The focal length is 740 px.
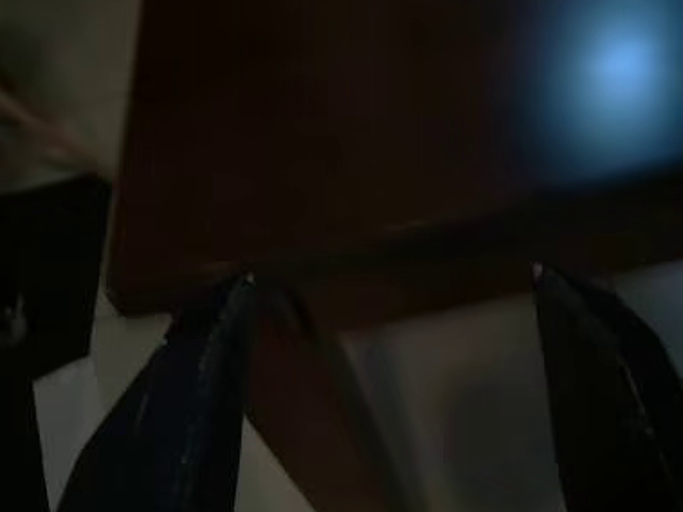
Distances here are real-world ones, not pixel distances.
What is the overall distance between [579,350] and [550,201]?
0.367 ft

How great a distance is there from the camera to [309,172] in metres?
0.222

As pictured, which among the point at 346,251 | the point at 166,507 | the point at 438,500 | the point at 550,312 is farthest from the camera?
the point at 438,500

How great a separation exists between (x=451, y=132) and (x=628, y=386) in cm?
14.6

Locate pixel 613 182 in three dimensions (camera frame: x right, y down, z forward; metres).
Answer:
(0.074, -0.020, 0.198)

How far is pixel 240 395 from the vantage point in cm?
9.4

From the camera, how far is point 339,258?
20.6cm

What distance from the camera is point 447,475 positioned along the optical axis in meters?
0.851

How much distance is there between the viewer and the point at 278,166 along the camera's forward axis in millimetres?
225

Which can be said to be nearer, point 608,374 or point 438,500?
point 608,374

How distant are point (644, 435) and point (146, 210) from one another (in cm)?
17.8

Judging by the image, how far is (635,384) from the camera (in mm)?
80

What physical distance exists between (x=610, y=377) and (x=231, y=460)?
0.046 meters

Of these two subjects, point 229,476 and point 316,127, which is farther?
point 316,127

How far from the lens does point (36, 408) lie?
0.999 m

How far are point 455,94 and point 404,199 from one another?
1.75 inches

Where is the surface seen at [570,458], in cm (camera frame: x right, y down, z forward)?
(3.0, 2.6, 9.7)

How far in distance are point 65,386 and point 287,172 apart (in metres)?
0.889

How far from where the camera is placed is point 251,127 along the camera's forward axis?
9.37 inches

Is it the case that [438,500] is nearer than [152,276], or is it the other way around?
[152,276]

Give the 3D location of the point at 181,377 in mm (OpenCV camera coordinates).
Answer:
(-18, 13, 82)

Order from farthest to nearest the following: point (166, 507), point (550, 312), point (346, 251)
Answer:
1. point (346, 251)
2. point (550, 312)
3. point (166, 507)

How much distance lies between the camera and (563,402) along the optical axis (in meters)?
0.100
